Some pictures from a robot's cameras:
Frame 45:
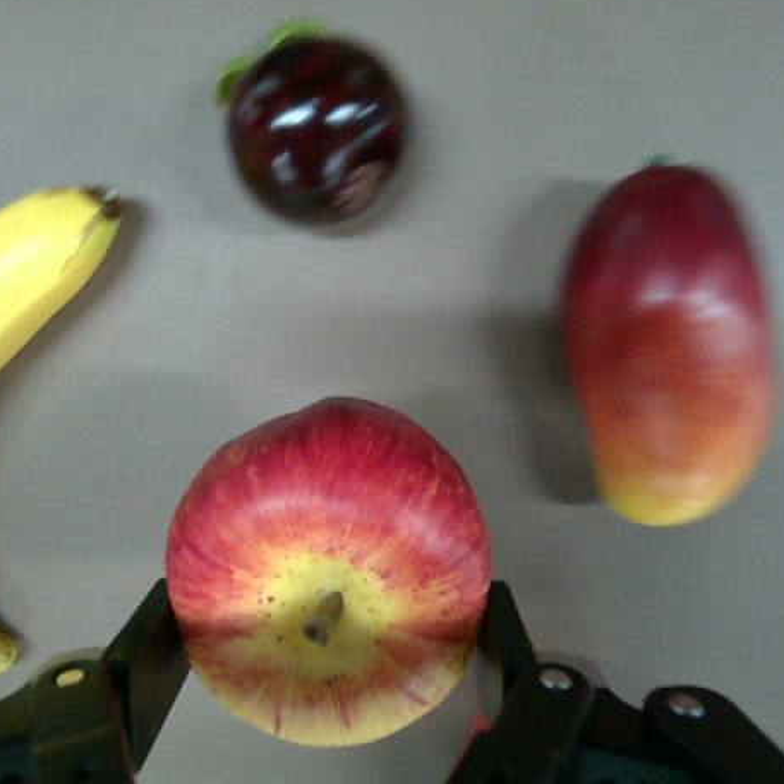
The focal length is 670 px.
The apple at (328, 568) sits 130 mm from the camera.
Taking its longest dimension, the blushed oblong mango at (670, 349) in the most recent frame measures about 118 mm.
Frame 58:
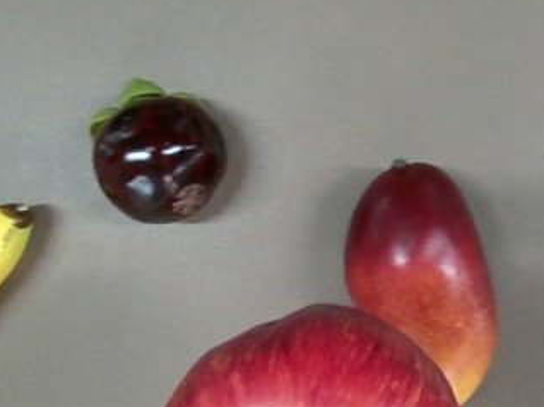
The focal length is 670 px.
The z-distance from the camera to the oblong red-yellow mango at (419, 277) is 292 mm.
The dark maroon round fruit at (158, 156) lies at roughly 292 mm from the camera.
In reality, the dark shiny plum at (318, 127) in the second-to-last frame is 57 mm wide.
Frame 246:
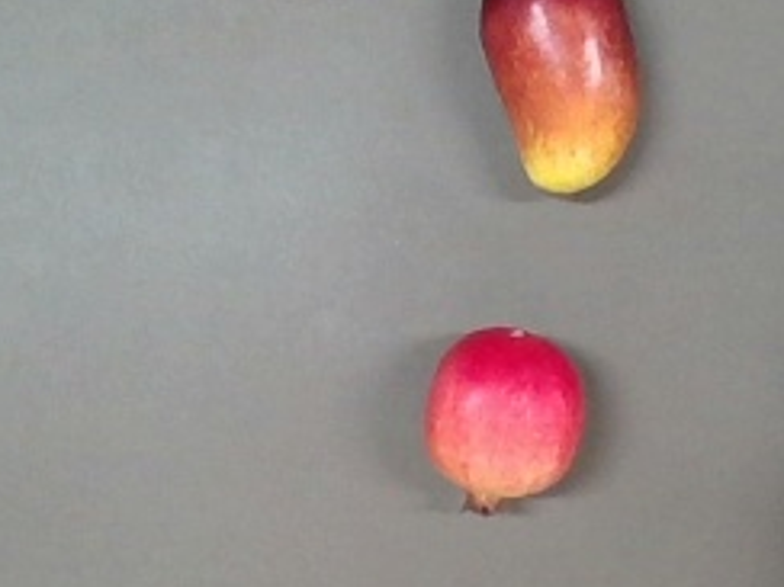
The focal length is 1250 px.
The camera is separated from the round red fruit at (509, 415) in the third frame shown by 551 mm.
